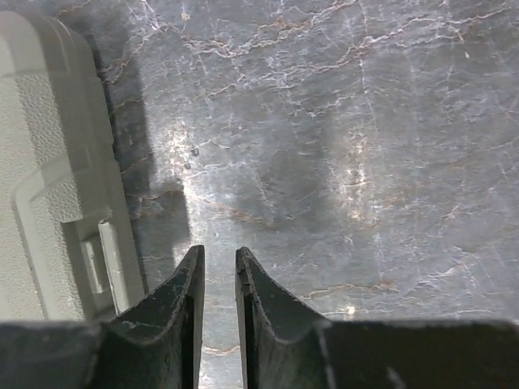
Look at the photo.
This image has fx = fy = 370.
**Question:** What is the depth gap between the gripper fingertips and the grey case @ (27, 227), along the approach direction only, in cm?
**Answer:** 0.7

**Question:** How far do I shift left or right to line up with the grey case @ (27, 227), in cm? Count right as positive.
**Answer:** -7.5

